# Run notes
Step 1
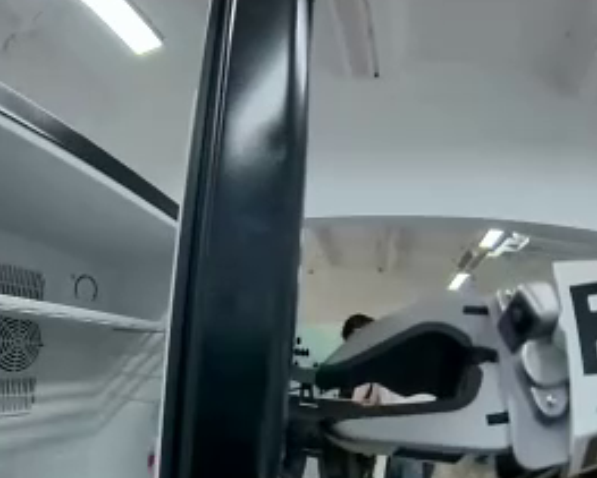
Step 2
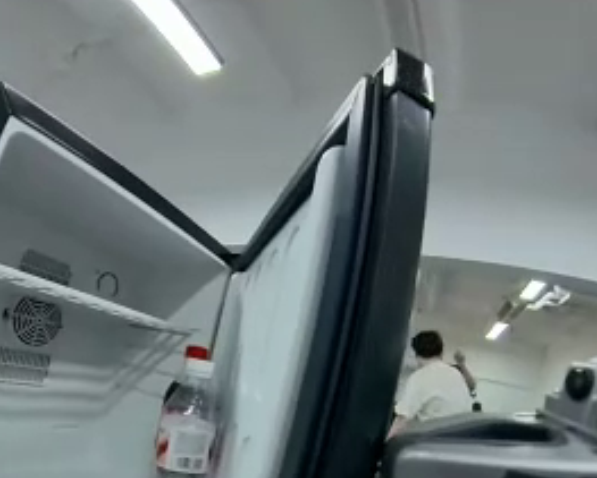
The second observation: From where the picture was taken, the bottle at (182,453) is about 356 millimeters away.
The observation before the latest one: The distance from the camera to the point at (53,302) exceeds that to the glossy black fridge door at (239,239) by 312 millimeters.
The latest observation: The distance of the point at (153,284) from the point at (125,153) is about 4378 millimeters.
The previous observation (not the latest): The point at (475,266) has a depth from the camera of 5563 millimeters.
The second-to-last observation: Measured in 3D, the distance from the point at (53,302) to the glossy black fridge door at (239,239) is 462 millimeters.
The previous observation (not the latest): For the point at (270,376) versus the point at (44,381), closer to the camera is the point at (270,376).
